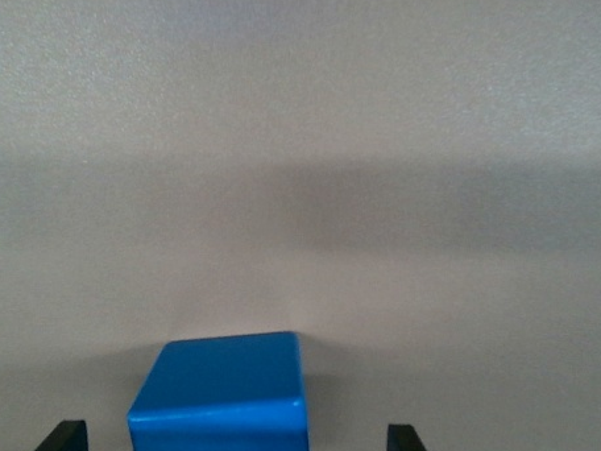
The camera sees pixel [222, 259] at a depth of 175 mm.
The camera sees pixel [208, 338] at a depth of 180 mm.
The camera sees pixel [136, 431] at a depth of 132 mm.
The camera sees pixel [368, 443] at a depth of 191 mm.
The camera sees pixel [479, 360] at a depth of 187 mm.
The camera sees pixel [558, 261] at a depth of 182 mm.
Pixel [132, 314] lies at roughly 177 mm from the camera.
